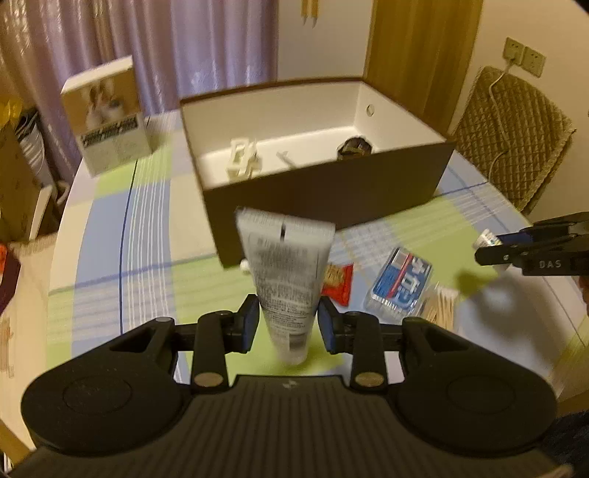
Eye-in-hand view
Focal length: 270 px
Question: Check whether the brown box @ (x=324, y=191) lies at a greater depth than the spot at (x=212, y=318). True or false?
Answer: true

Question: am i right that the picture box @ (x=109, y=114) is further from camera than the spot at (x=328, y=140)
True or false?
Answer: false

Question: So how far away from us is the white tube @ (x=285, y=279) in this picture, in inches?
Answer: 4.5 in

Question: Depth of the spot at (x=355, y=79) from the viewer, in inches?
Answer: 17.9 in

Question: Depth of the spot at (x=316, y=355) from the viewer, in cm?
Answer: 24.9 cm

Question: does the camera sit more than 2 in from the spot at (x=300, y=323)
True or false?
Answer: true

